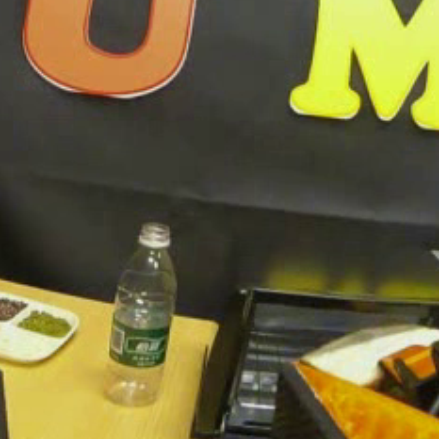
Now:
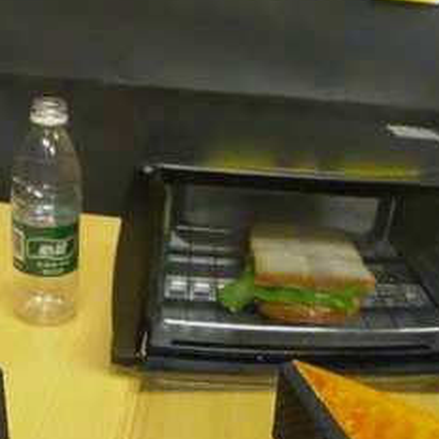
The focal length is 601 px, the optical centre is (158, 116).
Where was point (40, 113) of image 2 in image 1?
[147, 237]
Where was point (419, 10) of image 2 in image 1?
out of view
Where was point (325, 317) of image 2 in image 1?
hidden
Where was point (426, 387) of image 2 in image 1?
out of view
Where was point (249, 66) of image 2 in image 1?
[311, 186]
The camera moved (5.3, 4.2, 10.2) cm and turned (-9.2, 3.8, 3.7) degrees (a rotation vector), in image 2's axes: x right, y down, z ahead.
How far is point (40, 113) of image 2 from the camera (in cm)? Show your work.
Same point in image 1: (147, 237)
Lens distortion: too large to triangulate
Depth by eye ≈ 49.6 cm
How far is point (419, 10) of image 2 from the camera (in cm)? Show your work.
Same point in image 1: out of view, so can't triangulate
Depth by eye ≈ 83.8 cm
